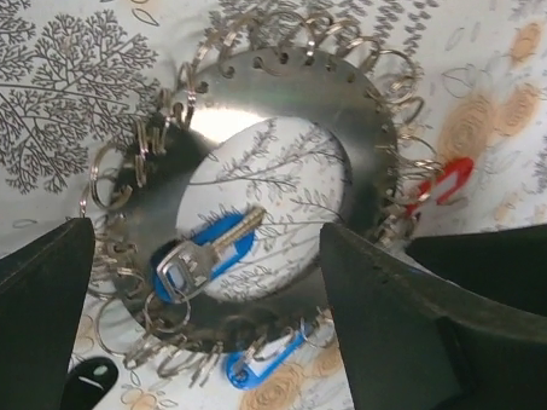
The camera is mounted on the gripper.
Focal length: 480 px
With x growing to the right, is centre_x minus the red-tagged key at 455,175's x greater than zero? No
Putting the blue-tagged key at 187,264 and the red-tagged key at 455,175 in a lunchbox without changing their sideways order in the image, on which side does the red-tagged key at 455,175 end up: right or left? Right
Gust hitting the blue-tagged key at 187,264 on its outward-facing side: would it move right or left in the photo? Right
